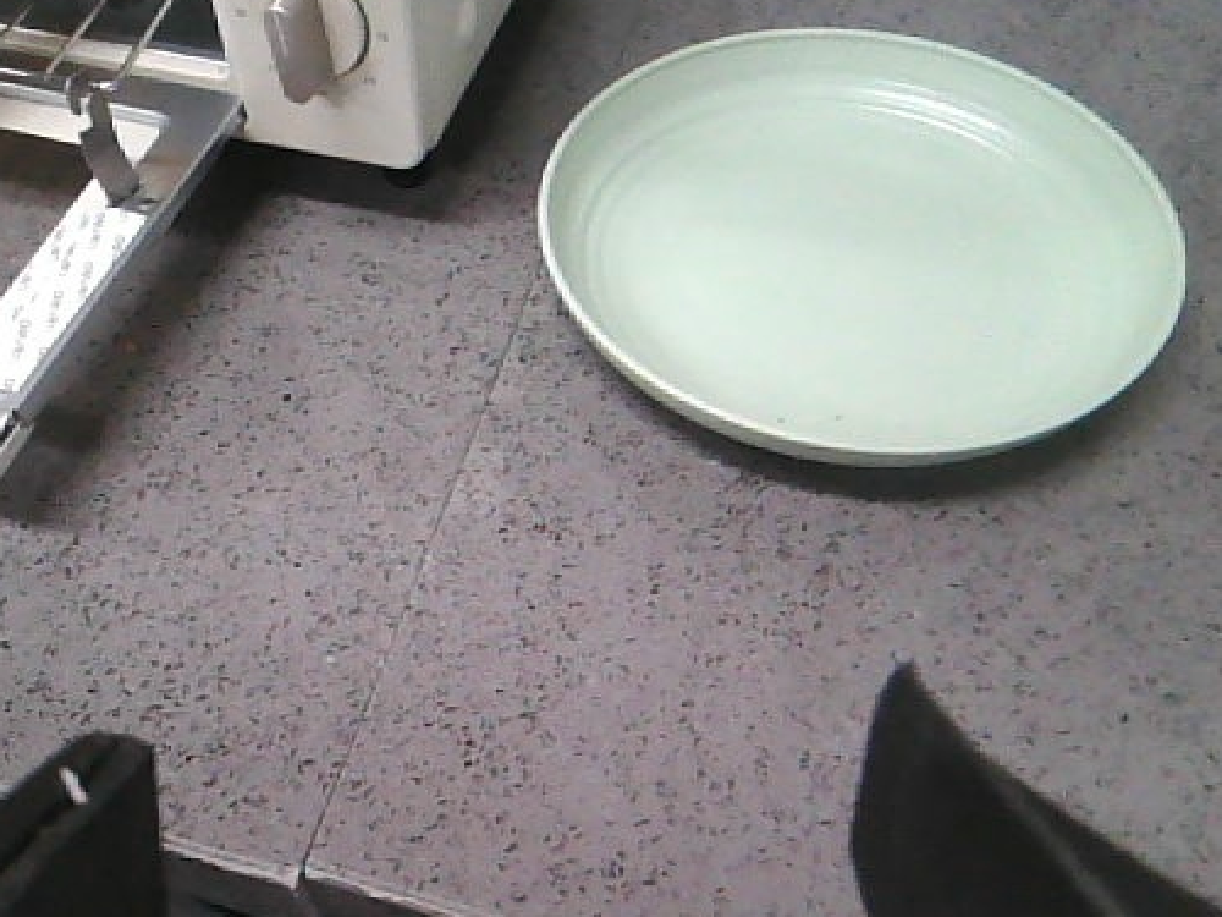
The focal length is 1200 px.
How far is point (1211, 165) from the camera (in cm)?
43.1
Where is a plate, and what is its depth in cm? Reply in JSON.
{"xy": [861, 248], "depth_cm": 40.6}
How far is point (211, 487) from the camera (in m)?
0.36
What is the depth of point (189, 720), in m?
0.32
